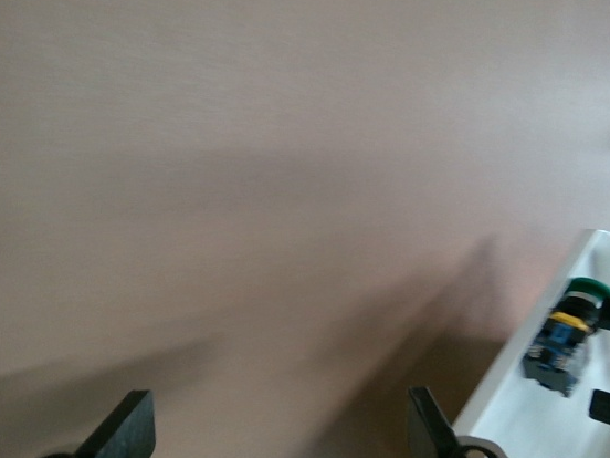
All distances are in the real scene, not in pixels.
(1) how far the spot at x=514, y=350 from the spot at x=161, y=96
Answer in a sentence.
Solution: In the real scene, the spot at x=514, y=350 and the spot at x=161, y=96 are separated by 26.5 cm, point to point.
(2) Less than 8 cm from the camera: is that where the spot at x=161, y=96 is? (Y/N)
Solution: N
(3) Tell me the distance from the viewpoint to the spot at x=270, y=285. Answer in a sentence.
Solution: In this image, the depth of the spot at x=270, y=285 is roughly 23.6 cm.
